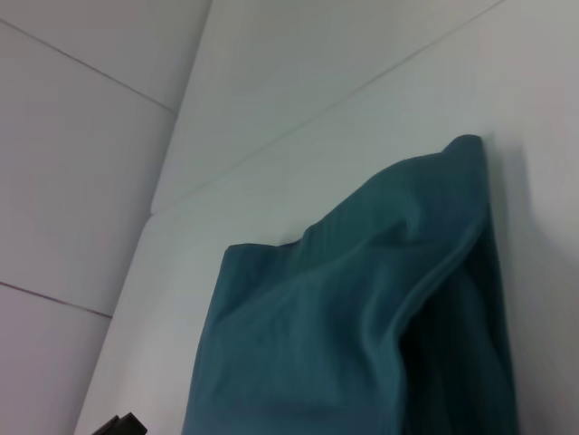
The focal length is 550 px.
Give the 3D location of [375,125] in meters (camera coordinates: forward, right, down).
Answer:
(0.451, 0.067, -0.077)

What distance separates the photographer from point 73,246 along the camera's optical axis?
0.89 meters

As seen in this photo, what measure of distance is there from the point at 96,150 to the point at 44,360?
1.134 ft

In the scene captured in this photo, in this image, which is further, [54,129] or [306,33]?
[54,129]

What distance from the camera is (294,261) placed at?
0.42m

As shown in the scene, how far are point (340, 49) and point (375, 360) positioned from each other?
371 millimetres

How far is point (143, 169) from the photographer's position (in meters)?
0.98

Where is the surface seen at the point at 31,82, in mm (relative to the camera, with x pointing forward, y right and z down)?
(892, -424, -221)

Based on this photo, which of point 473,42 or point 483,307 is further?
point 473,42

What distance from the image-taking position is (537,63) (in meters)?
0.33

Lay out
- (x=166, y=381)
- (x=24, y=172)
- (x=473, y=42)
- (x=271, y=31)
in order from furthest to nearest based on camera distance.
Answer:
(x=24, y=172) > (x=271, y=31) > (x=166, y=381) > (x=473, y=42)

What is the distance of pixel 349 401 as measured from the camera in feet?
0.92

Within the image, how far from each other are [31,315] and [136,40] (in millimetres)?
512

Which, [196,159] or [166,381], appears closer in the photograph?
[166,381]

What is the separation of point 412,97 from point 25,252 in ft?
2.21

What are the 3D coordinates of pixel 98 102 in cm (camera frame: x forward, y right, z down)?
(94.9, -33.8, -20.0)

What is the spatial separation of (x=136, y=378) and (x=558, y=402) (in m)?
0.55

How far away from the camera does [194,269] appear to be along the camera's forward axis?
0.66 meters

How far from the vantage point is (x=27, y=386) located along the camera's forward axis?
0.82 metres

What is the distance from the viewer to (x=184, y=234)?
73.9 cm

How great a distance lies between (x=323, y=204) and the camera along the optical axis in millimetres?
472

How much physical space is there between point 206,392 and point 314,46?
0.39 metres

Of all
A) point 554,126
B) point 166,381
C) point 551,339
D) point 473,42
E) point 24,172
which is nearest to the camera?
point 551,339
